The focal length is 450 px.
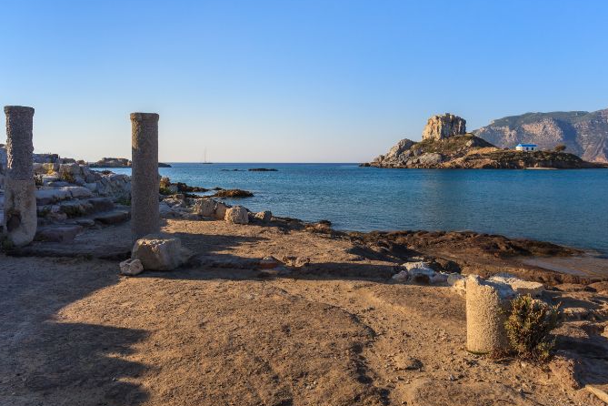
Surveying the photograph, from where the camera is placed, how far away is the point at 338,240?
558 inches

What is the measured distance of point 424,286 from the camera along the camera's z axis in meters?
8.64

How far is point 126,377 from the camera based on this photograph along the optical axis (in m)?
4.80

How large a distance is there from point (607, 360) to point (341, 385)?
11.1 feet

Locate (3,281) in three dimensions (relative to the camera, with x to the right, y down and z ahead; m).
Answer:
(-5.66, 1.48, 8.39)

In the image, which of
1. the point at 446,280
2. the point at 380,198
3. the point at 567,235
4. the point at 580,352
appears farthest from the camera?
the point at 380,198

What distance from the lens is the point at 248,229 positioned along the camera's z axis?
1398 centimetres

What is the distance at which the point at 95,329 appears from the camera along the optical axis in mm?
6123

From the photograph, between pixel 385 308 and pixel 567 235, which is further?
pixel 567 235

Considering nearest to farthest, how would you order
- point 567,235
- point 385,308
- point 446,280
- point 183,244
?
point 385,308 < point 446,280 < point 183,244 < point 567,235

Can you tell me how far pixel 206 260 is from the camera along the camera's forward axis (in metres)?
9.76

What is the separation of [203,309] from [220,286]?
1.31m

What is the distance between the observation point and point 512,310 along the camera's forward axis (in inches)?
215

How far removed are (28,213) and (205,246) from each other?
4.40 meters

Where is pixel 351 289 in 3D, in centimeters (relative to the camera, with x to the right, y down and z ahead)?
(87, 160, 829)

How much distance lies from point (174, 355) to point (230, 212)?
10282mm

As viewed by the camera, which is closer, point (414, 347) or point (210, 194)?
point (414, 347)

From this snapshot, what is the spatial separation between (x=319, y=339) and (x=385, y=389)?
137 centimetres

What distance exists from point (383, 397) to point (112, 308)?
458 centimetres

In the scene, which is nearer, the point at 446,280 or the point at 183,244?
the point at 446,280

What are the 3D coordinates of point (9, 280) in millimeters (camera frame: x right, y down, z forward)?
(-5589, 1477, 8458)

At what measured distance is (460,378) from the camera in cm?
492

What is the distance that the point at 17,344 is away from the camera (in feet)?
18.4
